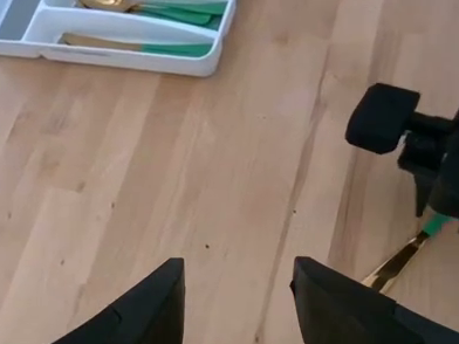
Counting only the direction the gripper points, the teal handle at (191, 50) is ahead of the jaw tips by 39.4 centimetres.
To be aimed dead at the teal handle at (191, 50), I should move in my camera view up.
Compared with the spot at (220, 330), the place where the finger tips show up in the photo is higher.
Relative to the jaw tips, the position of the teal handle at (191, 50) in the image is higher.
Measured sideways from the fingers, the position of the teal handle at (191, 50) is 2.3 centimetres to the left.
